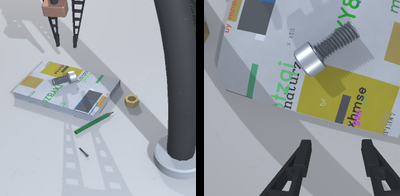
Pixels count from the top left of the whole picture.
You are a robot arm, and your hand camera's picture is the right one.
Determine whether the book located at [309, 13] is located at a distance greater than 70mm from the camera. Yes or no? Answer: Yes.
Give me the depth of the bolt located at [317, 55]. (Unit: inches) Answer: Close to 5.2in.
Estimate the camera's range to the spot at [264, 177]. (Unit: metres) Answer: It's about 0.211m away.
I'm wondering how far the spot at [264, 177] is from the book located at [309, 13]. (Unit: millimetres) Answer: I'd say 186mm.
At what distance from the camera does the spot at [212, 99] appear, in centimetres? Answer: Estimated at 19.8cm.
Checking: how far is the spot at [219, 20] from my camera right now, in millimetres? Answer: Its depth is about 177mm.
